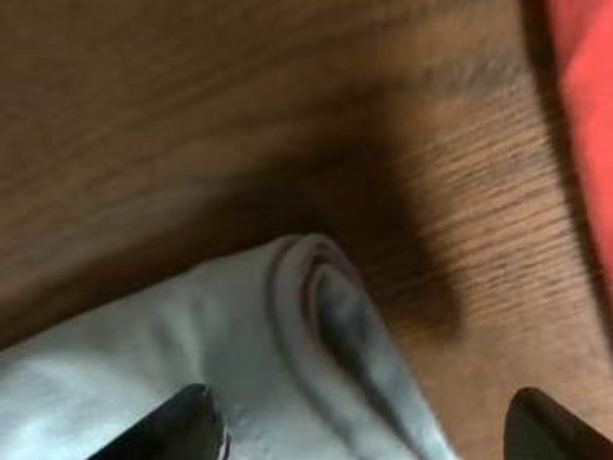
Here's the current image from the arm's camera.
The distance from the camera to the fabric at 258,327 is 0.092 m.
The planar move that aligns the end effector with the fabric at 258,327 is 0.018 m left and 0.016 m up.
